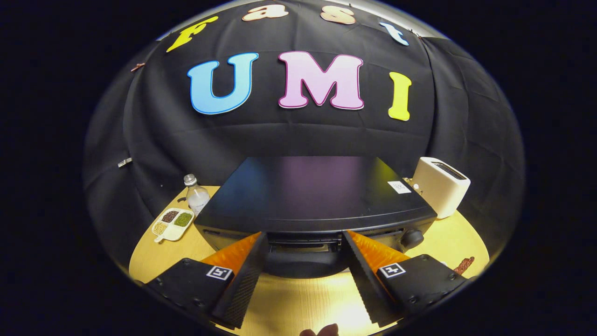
what depth is the knob near (412, 238) at
Around 150 millimeters.

what depth is the black toaster oven near (317, 196) at
Around 193 millimeters.

what depth is the point at (178, 218) at
Around 334 millimeters.

what depth is the point at (322, 136) at
Around 620 millimeters.

what depth is the point at (351, 232) at
Around 136 millimeters.

what depth is the point at (249, 215) at
Around 160 millimeters.

The point at (267, 200) — depth?
Around 186 millimeters.

